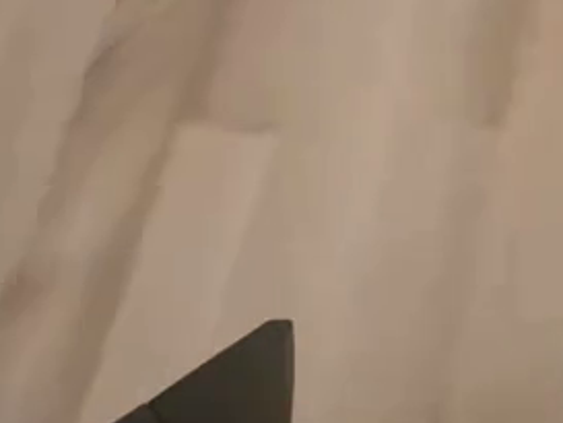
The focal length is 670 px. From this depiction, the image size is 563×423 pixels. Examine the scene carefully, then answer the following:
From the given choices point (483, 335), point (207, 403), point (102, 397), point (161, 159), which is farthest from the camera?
point (161, 159)

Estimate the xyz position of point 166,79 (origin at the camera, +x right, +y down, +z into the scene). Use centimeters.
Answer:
(-5.0, -5.9, 31.1)

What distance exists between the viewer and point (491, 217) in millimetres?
256

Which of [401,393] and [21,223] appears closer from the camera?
[401,393]

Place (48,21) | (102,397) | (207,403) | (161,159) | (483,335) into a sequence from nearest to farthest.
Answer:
(207,403), (483,335), (102,397), (161,159), (48,21)

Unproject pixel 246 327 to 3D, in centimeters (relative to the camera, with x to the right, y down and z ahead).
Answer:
(-1.3, 4.5, 26.5)

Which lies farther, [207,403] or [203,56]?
[203,56]

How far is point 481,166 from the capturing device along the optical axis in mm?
264

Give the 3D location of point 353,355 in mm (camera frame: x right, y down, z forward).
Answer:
(28, 55, 252)

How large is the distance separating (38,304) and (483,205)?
0.608 feet

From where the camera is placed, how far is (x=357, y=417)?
244 mm

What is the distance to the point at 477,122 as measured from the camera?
0.271 metres

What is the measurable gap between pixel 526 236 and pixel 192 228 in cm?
13.5

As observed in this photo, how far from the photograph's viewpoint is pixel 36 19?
33.7cm

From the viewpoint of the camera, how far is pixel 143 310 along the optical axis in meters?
0.277

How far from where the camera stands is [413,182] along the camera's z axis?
26.9 cm

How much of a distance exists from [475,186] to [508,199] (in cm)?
1.4

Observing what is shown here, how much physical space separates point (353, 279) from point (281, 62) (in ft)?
0.340

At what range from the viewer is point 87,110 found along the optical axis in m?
0.314

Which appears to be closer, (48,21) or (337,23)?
(337,23)

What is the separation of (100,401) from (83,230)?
7.2cm

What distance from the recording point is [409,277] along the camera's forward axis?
0.256m

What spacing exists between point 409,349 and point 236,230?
0.086 m
